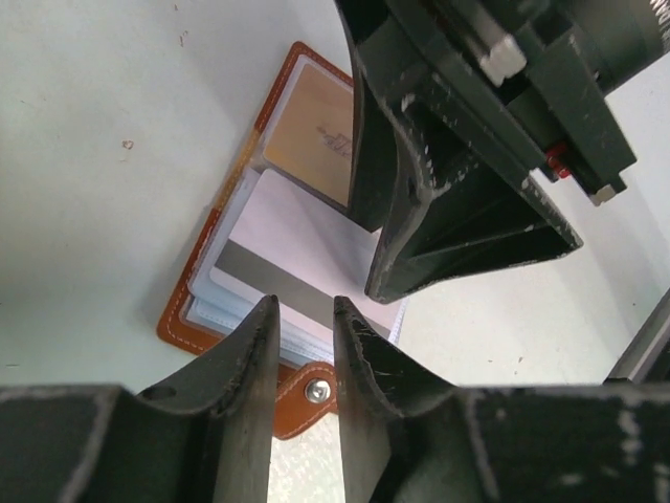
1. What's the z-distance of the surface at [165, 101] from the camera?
18.7cm
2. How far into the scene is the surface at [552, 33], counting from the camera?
9.5cm
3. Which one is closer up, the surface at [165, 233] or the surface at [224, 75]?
The surface at [165, 233]
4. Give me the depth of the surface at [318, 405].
18.3cm
